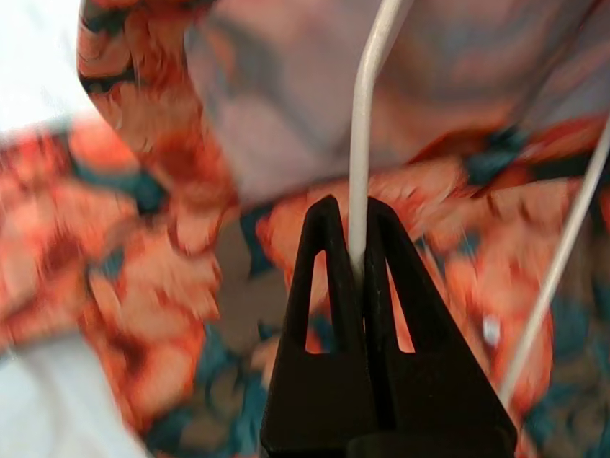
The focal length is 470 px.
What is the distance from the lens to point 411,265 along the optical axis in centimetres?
10.0

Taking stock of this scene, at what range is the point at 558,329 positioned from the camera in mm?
318

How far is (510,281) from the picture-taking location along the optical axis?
32.8 cm

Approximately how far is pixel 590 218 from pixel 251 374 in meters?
0.275

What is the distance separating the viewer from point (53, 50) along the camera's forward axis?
380mm

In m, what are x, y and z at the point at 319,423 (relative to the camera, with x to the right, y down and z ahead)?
(0.002, 0.030, 0.071)

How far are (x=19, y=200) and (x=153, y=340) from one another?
13.3cm

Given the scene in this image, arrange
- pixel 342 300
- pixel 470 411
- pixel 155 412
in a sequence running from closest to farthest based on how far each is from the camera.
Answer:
pixel 470 411 < pixel 342 300 < pixel 155 412

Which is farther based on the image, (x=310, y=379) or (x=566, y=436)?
(x=566, y=436)

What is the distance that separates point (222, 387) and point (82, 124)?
8.47 inches

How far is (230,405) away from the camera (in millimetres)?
290

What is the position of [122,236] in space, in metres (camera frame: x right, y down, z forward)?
(-0.120, 0.005, 0.309)

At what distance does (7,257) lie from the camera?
29.6cm

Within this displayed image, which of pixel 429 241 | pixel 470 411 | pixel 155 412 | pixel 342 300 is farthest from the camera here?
pixel 429 241

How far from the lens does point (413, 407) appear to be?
0.072 m

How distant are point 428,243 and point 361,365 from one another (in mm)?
268

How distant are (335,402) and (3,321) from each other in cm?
27.6

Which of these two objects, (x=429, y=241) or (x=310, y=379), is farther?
(x=429, y=241)

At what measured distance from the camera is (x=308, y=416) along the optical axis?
72mm

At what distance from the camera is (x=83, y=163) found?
330 millimetres

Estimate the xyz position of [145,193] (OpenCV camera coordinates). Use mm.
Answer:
(-111, -24, 325)

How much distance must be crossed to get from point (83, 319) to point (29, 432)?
2.80 inches

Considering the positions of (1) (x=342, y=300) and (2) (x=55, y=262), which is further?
(2) (x=55, y=262)
